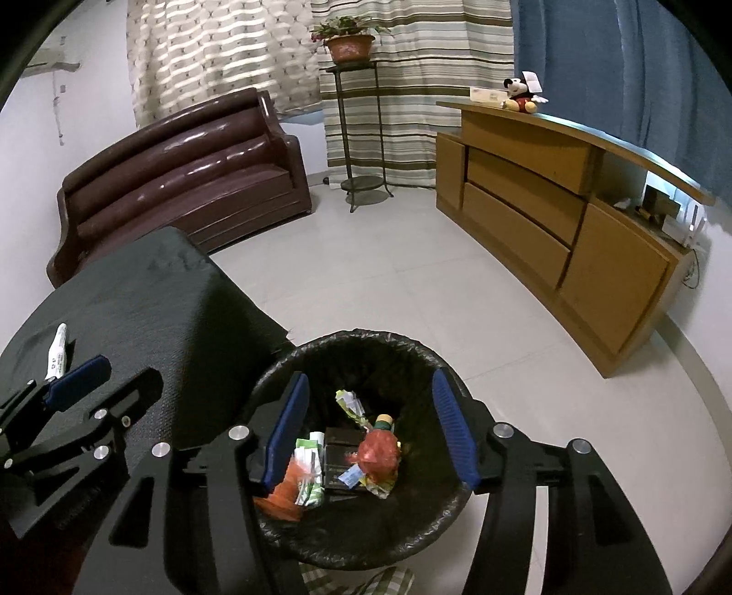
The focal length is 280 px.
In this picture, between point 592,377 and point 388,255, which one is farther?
point 388,255

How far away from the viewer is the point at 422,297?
3.533 ft

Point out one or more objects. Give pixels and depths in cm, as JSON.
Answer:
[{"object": "orange-red wrapper", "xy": [379, 450], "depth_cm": 24.8}, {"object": "black-lined trash bin", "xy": [366, 338], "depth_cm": 30.2}]

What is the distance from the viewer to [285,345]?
0.330 m

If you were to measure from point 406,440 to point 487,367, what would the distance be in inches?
22.91

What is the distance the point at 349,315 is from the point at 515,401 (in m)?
0.651

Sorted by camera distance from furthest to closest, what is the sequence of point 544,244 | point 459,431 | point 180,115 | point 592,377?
point 180,115 → point 544,244 → point 592,377 → point 459,431

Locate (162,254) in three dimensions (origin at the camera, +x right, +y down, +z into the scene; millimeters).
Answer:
(-350, -90, 373)

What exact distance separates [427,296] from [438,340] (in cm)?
22.2

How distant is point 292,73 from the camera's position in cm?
148.7

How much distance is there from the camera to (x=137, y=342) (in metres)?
0.184

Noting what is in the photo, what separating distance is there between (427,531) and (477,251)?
127.2 centimetres

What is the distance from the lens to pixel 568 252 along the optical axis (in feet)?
2.416

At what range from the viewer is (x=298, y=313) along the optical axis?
3.559ft

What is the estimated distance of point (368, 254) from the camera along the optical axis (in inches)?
52.34

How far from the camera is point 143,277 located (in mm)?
328

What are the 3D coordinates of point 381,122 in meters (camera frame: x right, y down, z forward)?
(0.067, -1.165, 1.497)

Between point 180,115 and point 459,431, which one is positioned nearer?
point 459,431
